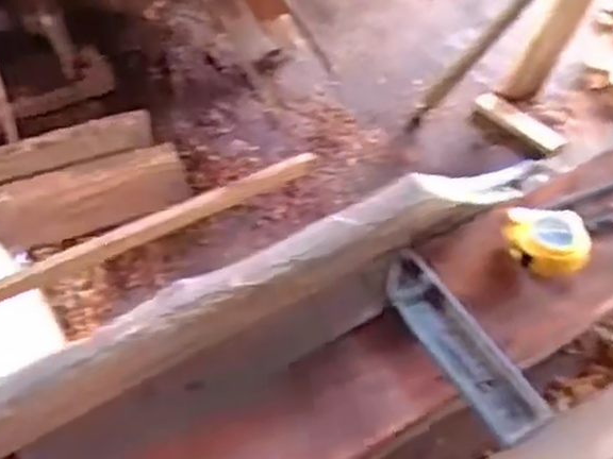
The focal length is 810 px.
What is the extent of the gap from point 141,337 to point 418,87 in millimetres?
1613

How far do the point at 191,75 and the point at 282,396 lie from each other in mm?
1644

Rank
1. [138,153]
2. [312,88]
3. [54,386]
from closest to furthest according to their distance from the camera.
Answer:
[54,386], [138,153], [312,88]

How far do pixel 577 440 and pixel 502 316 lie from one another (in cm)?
11.2

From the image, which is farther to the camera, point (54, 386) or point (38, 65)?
point (38, 65)

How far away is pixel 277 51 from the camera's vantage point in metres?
2.107

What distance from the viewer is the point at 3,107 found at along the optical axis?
5.680 ft

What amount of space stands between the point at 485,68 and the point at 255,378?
168.0 cm

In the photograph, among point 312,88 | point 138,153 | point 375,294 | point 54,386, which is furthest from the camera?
point 312,88

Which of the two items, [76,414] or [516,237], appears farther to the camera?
[516,237]

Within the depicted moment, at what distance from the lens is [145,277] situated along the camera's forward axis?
66.52 inches

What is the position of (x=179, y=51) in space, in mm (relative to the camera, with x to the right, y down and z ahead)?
(-337, -472, 2148)

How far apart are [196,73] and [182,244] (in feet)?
1.975

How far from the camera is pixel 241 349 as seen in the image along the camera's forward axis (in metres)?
0.575

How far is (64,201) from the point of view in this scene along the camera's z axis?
1.642 meters

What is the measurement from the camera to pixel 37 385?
562mm

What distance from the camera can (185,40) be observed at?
214.0cm

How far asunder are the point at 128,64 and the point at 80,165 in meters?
0.618

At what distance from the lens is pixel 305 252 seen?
2.039ft

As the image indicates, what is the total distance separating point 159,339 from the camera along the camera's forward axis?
0.578 metres

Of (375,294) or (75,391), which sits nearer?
(75,391)

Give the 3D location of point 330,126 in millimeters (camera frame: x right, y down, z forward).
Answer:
(59, -253, 2002)

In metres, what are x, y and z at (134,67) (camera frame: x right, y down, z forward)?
(-0.459, -0.434, 2.165)
